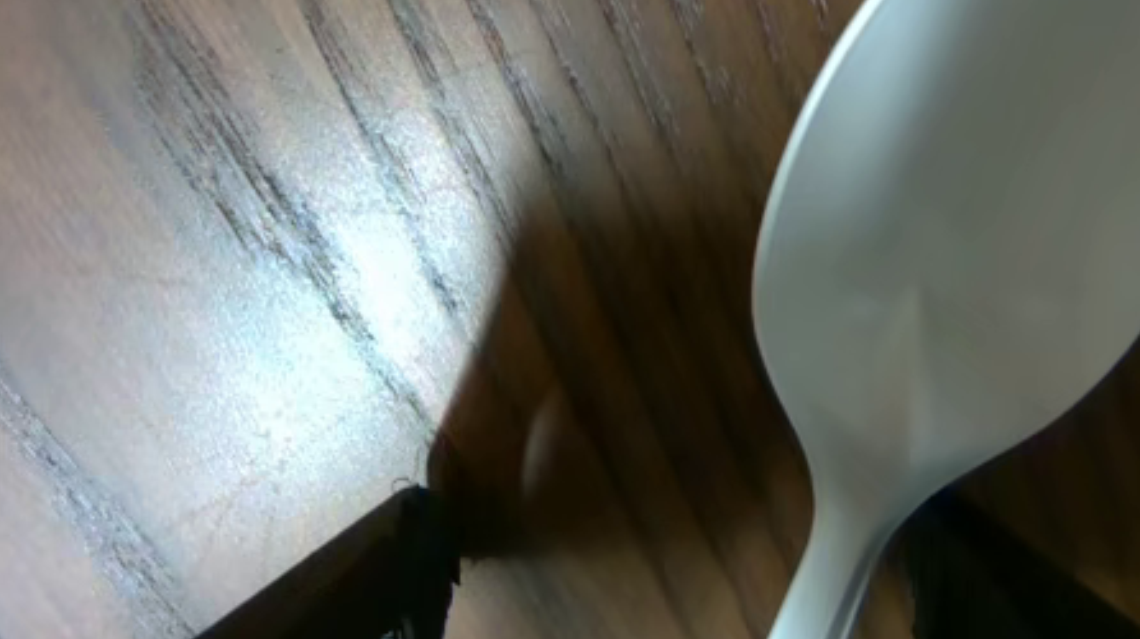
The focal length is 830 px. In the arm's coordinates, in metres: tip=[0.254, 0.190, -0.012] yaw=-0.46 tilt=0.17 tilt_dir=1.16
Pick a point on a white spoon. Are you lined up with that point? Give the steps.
White spoon: pixel (1003, 164)
Going straight down, the gripper lands at: (661, 530)
Error right in the picture ≈ 0.032 m
Error up in the picture ≈ 0.044 m
Picture right, in the arm's axes = (cos(yaw), sin(yaw)) = (cos(-0.46), sin(-0.46)) = (0.896, -0.444)
Picture up, in the arm's axes = (-sin(yaw), cos(yaw)) = (0.444, 0.896)
Move = error right × picture right + error up × picture up = 0.032 × (0.896, -0.444) + 0.044 × (0.444, 0.896) = (0.048, 0.025) m
New position = tip + move = (0.254, 0.190) + (0.048, 0.025) = (0.302, 0.215) m
Distance to move = √(0.048² + 0.025²) = 0.054 m
Lined up (within 0.02 m)? 0.054 ≥ 0.02, so no
